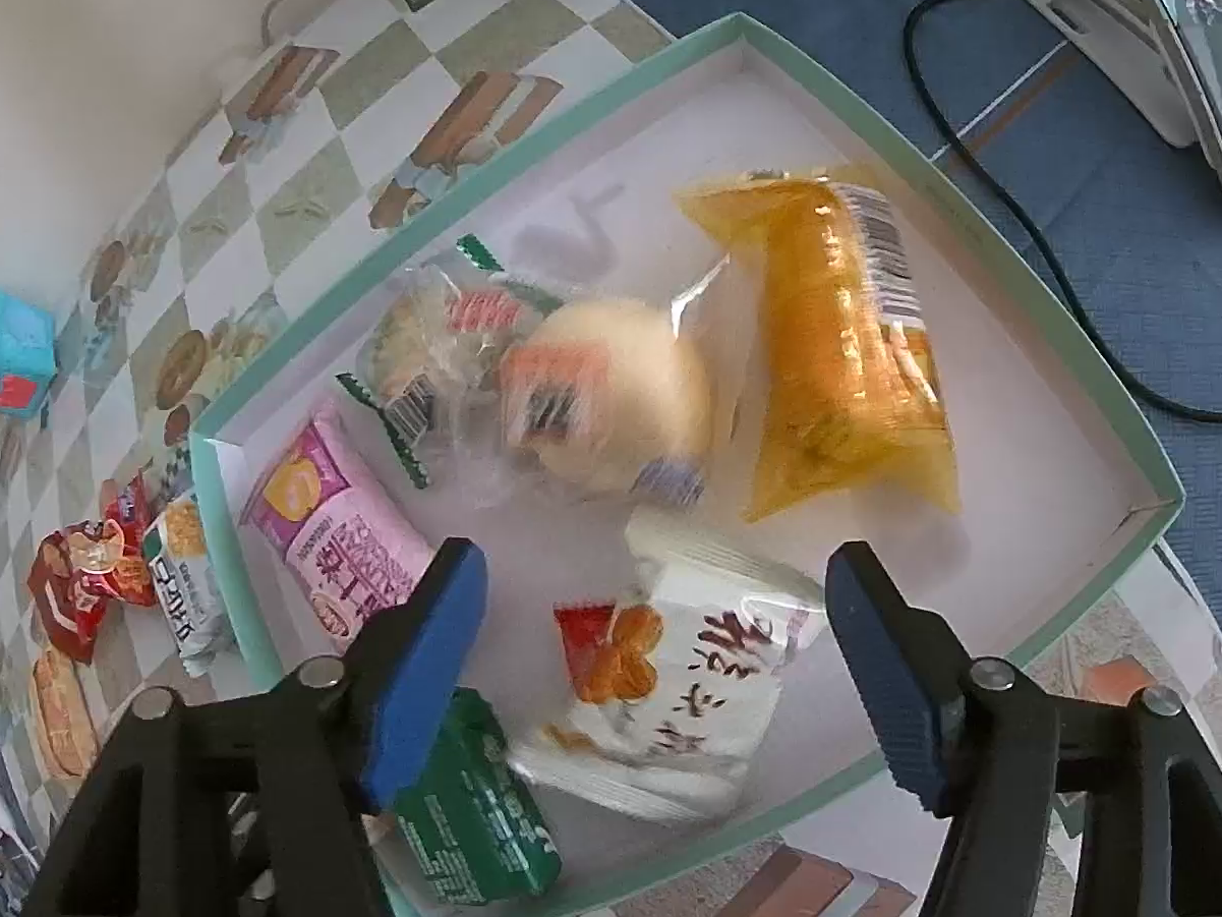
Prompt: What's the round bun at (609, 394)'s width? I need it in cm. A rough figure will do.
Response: 6 centimeters

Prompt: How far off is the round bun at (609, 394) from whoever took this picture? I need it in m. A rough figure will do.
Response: 0.16 meters

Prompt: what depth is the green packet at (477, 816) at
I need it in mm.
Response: 154 millimeters

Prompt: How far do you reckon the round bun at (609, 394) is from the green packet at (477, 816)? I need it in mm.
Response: 138 millimeters

